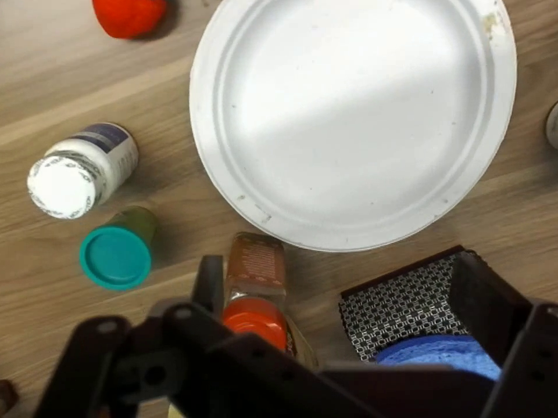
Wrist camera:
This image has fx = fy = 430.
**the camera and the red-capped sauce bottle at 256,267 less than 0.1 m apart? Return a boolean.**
false

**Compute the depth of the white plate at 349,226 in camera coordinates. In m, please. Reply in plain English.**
The estimated depth of the white plate at 349,226 from the camera is 0.336 m.

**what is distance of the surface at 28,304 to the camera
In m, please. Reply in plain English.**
The distance between the lens and the surface at 28,304 is 0.370 m.

